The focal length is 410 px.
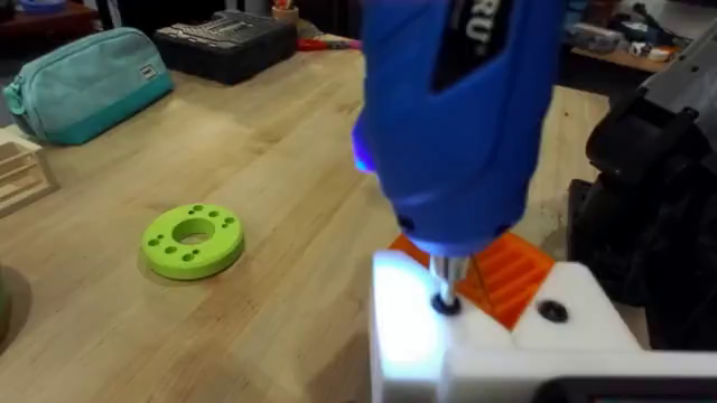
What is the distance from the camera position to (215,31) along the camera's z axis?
73.1cm

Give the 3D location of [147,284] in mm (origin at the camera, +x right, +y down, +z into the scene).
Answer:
(-180, 69, 353)

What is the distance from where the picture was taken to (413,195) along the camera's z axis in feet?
0.397

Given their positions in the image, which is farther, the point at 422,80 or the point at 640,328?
the point at 640,328

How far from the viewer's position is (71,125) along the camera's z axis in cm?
50.0

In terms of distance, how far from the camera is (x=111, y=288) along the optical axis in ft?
1.136

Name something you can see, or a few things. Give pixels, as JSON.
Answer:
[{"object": "lime-green ring", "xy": [192, 239]}]

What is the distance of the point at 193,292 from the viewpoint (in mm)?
351

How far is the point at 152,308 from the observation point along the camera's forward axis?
0.335 meters

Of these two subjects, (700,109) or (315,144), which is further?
(315,144)

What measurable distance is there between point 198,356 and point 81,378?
0.077 m

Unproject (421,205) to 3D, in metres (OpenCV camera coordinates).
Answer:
(0.020, 0.000, 0.122)

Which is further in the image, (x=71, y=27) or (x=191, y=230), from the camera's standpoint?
(x=71, y=27)

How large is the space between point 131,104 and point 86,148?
101 mm

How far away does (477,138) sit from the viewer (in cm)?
10.6

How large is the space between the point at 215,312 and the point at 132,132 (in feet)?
1.112

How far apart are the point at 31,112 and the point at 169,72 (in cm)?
28.9

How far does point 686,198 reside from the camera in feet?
1.158
